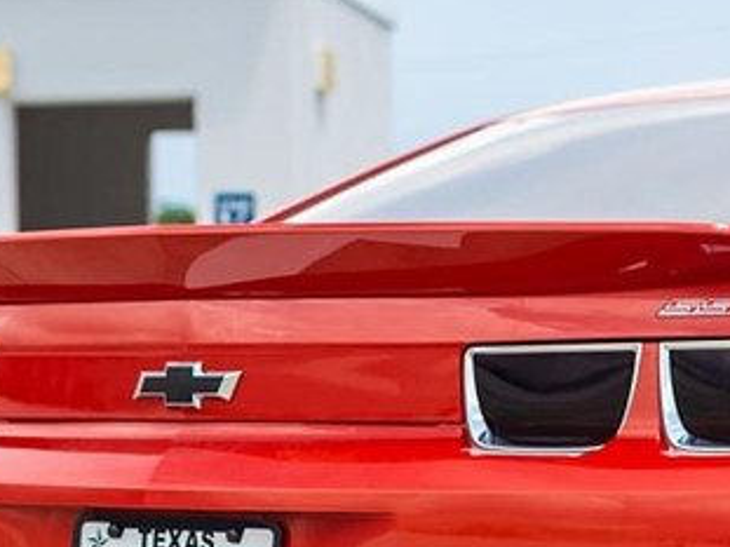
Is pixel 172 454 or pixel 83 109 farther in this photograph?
pixel 83 109

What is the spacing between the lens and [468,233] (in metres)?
3.02

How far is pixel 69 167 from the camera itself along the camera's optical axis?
23968 millimetres

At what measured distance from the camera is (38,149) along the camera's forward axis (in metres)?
23.4

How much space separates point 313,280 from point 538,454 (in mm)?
375

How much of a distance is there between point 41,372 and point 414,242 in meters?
0.59

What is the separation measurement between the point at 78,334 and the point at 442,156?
1.25m

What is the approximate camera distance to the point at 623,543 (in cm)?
289

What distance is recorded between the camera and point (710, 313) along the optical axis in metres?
2.94

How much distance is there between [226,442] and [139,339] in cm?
19

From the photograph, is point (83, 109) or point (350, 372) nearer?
point (350, 372)

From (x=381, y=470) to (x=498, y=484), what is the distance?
0.15 metres

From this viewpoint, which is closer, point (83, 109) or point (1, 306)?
point (1, 306)

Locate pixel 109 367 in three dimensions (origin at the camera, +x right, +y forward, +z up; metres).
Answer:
(-0.32, 3.31, -0.12)

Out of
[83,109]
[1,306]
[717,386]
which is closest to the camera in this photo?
[717,386]

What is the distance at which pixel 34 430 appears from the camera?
11.1 feet

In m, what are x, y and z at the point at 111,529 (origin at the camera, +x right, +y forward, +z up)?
(-0.31, 3.23, -0.32)

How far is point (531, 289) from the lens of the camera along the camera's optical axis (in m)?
3.04

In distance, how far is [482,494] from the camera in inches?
117

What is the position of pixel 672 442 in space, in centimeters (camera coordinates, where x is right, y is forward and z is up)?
(35, 294, -19)

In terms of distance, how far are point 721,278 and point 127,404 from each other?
786 millimetres

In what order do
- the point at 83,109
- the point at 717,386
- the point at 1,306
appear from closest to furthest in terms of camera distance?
the point at 717,386, the point at 1,306, the point at 83,109

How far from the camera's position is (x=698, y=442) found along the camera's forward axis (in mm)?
2932
